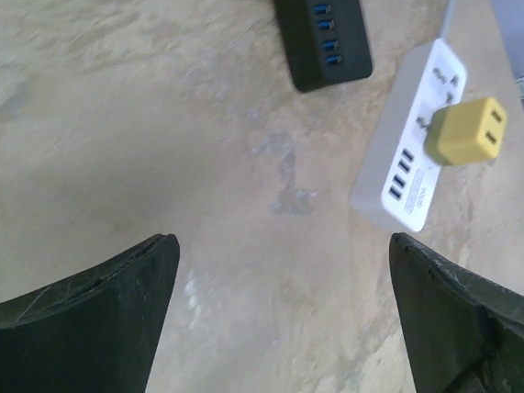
* **the white strip at (403, 177) lateral position vs fingertips:** Right 78 mm.
* **the yellow plug at (467, 131) left/right of gripper:** Right.
* **the white strip at (403, 177) offset from the gripper tips along pointing direction:** 103 mm.
